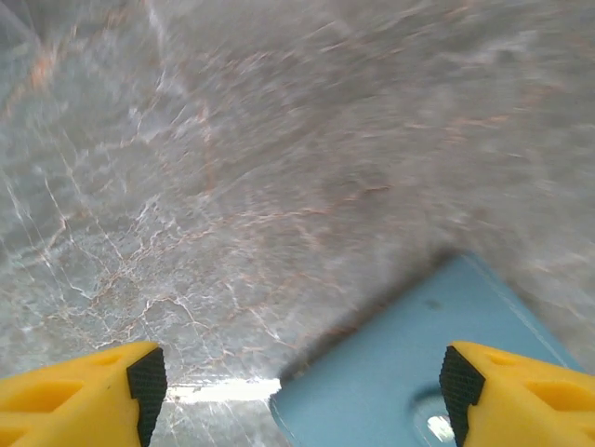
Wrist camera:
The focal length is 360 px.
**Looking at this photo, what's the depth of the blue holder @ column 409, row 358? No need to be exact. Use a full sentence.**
The blue holder @ column 409, row 358 lies at roughly 14cm from the camera.

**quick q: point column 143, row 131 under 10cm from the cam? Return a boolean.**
false

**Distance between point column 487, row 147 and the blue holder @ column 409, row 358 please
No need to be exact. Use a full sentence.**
Taking depth into account, point column 487, row 147 and the blue holder @ column 409, row 358 are 9cm apart.

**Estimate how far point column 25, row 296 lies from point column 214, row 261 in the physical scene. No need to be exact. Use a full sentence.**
As the crow flies, point column 214, row 261 to point column 25, row 296 is 10cm.

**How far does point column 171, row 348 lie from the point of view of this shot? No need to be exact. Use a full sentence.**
Point column 171, row 348 appears at a camera distance of 18cm.

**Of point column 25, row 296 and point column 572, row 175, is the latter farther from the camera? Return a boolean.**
false

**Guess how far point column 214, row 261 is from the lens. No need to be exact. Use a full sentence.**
The distance between the lens and point column 214, row 261 is 17cm.

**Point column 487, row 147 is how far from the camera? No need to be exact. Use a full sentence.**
From where the picture was taken, point column 487, row 147 is about 15cm away.

